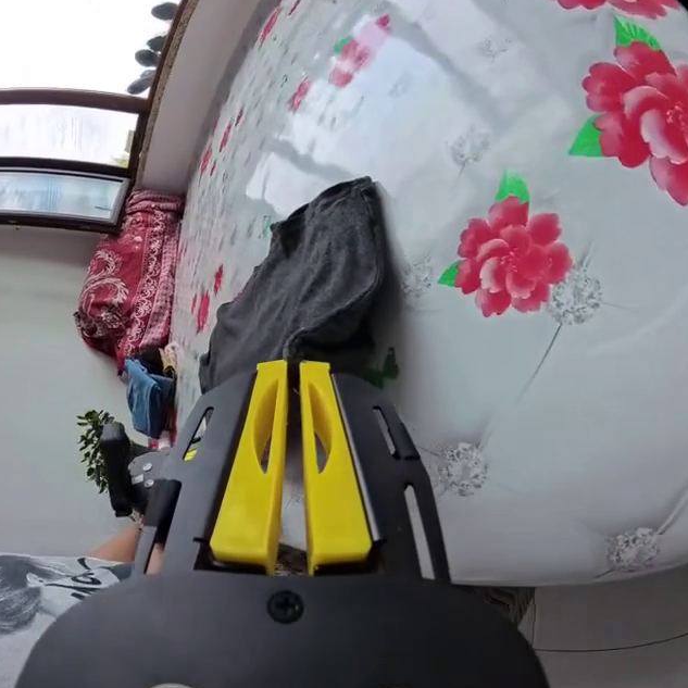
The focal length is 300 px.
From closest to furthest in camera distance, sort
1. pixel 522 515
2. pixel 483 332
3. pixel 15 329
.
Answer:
pixel 522 515, pixel 483 332, pixel 15 329

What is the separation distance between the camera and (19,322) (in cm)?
111.7

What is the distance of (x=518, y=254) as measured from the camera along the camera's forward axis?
15.5 centimetres

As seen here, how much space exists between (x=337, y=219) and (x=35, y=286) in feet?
7.044

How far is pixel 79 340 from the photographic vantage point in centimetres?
134.0

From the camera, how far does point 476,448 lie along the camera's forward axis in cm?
15.4

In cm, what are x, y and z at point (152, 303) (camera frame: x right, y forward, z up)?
(-92.6, 128.8, 21.9)

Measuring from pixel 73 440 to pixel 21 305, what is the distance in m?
0.940

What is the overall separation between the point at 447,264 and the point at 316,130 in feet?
0.988

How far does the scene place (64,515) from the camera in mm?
954

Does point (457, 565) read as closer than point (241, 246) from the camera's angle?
Yes

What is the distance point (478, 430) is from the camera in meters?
0.156

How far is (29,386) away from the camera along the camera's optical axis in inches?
42.28

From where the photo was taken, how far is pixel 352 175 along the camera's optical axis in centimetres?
28.4

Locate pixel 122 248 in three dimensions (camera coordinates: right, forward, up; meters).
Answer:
(-1.168, 1.317, 0.559)

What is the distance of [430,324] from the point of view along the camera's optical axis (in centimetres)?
19.6

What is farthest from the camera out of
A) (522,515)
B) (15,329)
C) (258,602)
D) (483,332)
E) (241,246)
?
(15,329)

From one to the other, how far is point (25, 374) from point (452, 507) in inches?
80.85

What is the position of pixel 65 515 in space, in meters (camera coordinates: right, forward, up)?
(-1.410, 0.958, -0.886)

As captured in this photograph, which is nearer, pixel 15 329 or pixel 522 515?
pixel 522 515

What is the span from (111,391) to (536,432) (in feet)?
6.170

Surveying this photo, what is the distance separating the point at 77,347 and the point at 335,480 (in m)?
1.983

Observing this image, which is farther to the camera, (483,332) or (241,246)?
(241,246)
